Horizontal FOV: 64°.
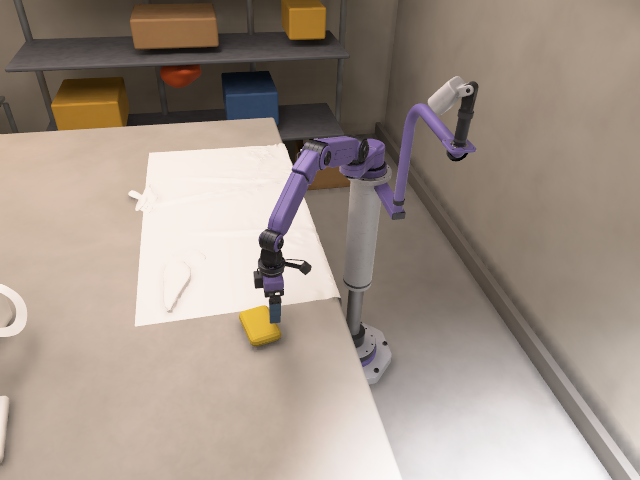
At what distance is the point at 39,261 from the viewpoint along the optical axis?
5.396 feet

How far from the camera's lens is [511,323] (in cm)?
252.0

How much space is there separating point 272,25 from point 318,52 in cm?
78.8

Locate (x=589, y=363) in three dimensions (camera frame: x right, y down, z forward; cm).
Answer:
(111.2, 50.9, 211.7)

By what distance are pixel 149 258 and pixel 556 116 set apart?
172.1 cm

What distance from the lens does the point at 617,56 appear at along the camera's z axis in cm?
180.4

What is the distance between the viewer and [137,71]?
3.586 m

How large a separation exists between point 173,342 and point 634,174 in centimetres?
162.5

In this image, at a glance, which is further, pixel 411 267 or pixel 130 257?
pixel 411 267

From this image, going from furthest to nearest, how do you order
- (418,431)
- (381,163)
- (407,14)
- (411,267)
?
(407,14) → (411,267) → (418,431) → (381,163)

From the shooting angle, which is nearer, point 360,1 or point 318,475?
point 318,475

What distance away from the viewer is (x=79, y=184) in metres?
2.022

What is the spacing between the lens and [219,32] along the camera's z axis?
139.74 inches

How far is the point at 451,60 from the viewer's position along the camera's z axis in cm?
300.1

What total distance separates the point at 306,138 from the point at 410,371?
5.339 feet

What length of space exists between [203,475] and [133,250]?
0.849 meters

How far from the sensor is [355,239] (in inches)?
75.56

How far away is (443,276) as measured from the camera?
112.42 inches

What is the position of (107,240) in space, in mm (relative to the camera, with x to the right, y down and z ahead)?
(-721, 2, 1742)

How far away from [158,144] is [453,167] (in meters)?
1.740

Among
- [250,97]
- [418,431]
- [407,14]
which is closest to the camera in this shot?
[418,431]

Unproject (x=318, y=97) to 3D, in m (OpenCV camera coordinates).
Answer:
(-0.012, -1.108, 3.991)
